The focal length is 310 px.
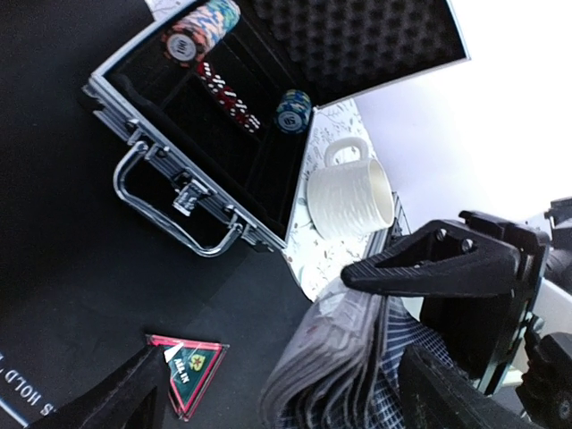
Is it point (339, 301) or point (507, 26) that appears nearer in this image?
point (339, 301)

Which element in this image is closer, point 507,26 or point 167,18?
point 167,18

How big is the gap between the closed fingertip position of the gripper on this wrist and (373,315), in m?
0.034

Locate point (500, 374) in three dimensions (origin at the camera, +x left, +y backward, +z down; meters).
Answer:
(-0.120, -0.122, 0.091)

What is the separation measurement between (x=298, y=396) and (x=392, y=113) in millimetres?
714

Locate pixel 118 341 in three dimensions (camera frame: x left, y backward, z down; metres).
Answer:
(0.100, -0.155, 0.079)

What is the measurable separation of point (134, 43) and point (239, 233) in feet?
0.529

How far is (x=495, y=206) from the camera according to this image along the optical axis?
695 millimetres

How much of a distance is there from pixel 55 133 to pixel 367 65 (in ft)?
1.040

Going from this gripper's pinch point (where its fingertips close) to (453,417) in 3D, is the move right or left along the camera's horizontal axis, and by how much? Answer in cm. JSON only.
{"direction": "right", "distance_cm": 4.1}

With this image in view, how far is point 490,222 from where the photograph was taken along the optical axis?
13.6 centimetres

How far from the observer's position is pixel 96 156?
0.169 meters

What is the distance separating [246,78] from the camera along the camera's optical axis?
317 mm

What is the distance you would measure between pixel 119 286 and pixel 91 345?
41 mm

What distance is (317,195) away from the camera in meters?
0.364

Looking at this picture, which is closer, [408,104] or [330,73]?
[330,73]

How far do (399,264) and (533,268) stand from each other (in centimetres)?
7.1

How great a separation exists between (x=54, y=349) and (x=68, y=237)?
64mm

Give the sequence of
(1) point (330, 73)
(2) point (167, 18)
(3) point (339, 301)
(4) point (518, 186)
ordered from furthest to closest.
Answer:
(4) point (518, 186)
(1) point (330, 73)
(2) point (167, 18)
(3) point (339, 301)

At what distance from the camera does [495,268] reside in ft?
0.346

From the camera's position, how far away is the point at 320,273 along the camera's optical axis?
36.9 centimetres

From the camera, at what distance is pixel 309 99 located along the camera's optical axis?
1.168 feet

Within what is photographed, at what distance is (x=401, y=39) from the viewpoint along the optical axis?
0.278m

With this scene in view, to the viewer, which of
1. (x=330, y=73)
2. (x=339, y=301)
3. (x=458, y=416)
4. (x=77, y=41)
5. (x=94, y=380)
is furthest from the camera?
(x=330, y=73)

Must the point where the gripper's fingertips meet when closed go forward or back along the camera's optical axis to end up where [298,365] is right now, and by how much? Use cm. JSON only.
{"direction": "back", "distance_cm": 1.8}

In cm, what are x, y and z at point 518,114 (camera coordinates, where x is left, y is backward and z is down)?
(-55.9, -55.0, -22.8)

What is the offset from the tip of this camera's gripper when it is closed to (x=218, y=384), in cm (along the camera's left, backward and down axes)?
(5.0, -11.0, 8.1)
